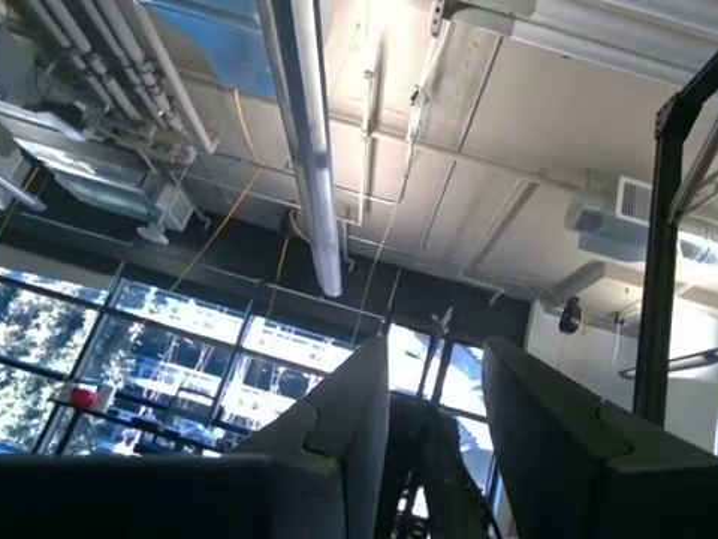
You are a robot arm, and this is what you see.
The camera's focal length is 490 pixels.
**Question:** From this vantage point, how far off is the point at (250, 217)? Tell me briefly.
**Answer:** Roughly 4.09 m from the viewpoint.

**Question:** From the camera, how far is the point at (371, 126)? Tell me briefly.
**Answer:** Looks like 2.74 m.

**Question:** distance from camera to the point at (649, 60)? Tell me briefly.
**Answer:** About 1.49 m.

**Question:** At what distance from the camera does the point at (639, 35) appear? Tell me briefly.
**Answer:** About 1.49 m.

**Question:** please estimate depth for the point at (102, 340)
Tell me briefly.
**Answer:** The point at (102, 340) sits about 3.90 m away.

